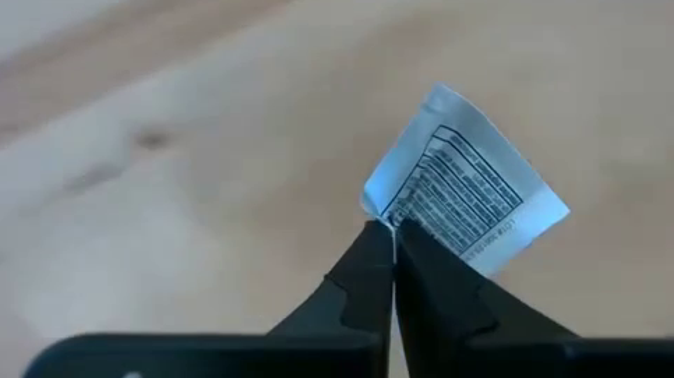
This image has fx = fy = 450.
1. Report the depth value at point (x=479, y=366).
0.055m
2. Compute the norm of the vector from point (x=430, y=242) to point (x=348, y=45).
0.061m
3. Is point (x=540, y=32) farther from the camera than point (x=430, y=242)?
yep
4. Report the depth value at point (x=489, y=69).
0.123m
